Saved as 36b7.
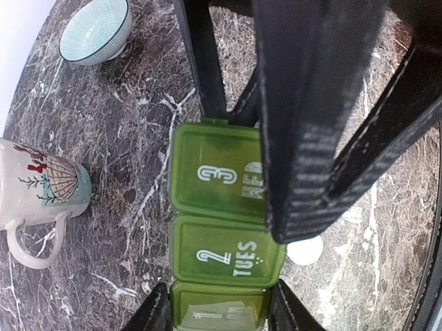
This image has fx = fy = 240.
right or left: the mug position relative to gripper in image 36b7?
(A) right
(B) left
B
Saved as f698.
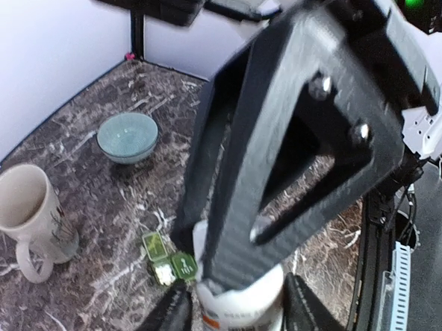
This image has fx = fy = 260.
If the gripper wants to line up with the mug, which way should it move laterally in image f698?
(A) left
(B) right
A
